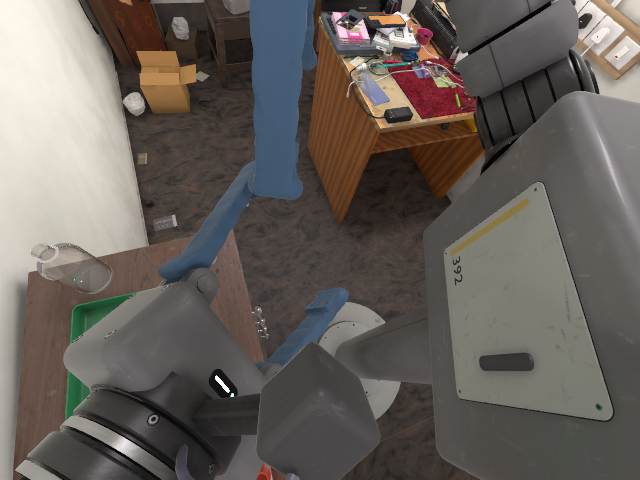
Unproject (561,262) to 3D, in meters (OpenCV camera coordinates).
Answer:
(0.183, 0.017, 0.209)

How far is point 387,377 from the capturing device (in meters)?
0.70

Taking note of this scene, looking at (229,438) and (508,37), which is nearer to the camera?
(229,438)

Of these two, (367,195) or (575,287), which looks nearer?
(575,287)

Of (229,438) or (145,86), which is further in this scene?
(145,86)

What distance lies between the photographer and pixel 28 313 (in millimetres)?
545

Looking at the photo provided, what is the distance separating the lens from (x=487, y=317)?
27.7 centimetres

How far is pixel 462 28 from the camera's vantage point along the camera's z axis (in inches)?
12.39

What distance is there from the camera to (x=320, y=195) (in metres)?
1.72

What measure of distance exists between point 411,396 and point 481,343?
1233 mm

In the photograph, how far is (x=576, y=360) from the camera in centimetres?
18.7

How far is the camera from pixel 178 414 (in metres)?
0.10

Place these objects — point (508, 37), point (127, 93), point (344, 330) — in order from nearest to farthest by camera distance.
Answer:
1. point (508, 37)
2. point (344, 330)
3. point (127, 93)

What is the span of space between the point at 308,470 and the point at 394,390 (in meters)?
1.40

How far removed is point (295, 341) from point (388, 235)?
152.0cm

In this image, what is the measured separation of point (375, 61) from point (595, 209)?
3.820 ft

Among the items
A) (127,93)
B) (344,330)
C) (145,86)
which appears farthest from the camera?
(127,93)

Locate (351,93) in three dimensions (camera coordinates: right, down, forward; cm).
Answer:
(12.8, -59.4, 111.9)

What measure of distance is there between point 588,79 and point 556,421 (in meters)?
0.32

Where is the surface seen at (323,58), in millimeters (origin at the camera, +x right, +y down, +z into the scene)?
(16, -851, 1294)

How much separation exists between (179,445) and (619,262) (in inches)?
10.09

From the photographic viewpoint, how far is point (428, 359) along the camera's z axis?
45.6cm

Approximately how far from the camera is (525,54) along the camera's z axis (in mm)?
290
